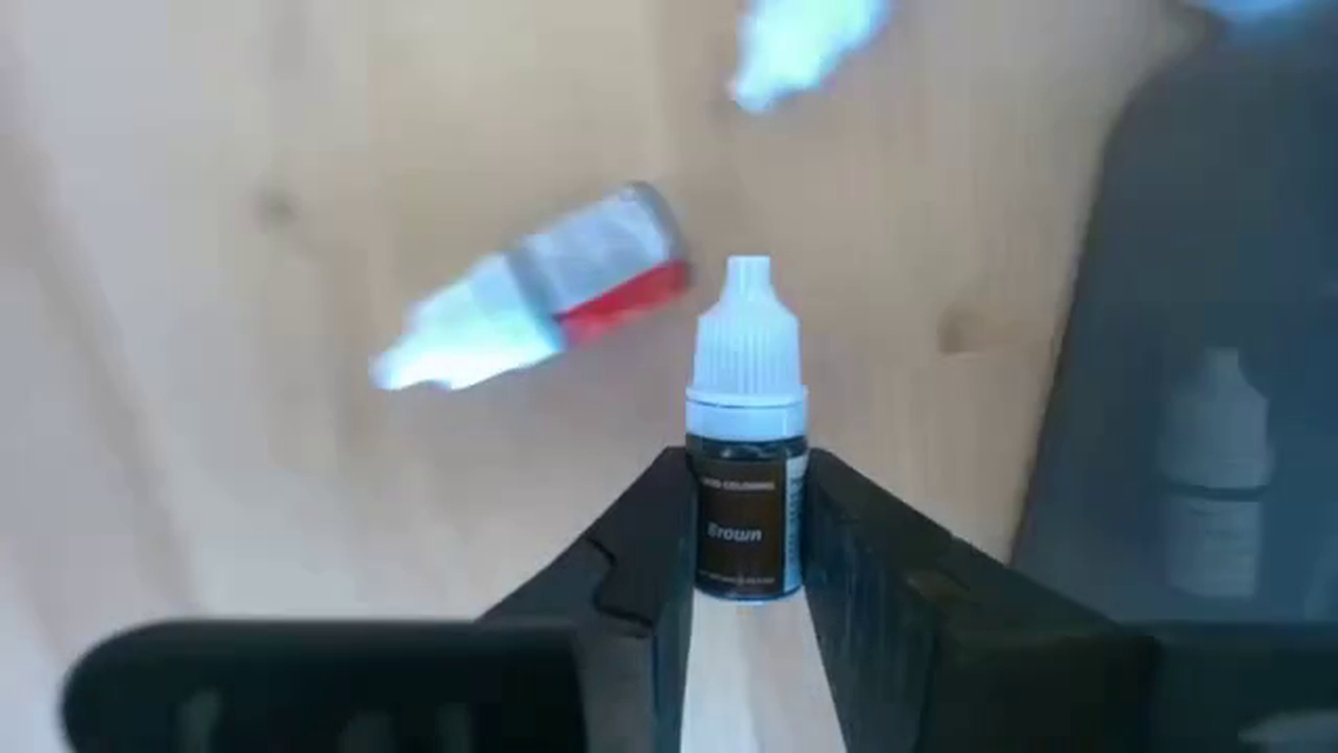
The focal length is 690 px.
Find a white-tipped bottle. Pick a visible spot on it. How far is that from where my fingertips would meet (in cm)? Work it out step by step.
Where the fingertips would meet: at (734, 491), depth ~ 10.9 cm
White-tipped bottle: at (745, 394), depth ~ 9.5 cm
Forward = object depth - fingertip depth = 9.5 - 10.9 = -1.4 cm
Right of the fingertips ~ 0.0 cm
Down from the fingertips ~ -1.6 cm
Distance = sqrt(forward**2 + right**2 + down**2) = sqrt((-1.4)**2 + 0.0**2 + (-1.6)**2) = 2.1 cm
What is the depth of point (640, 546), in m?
0.07
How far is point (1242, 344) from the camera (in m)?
0.15
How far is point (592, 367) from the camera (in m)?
0.12
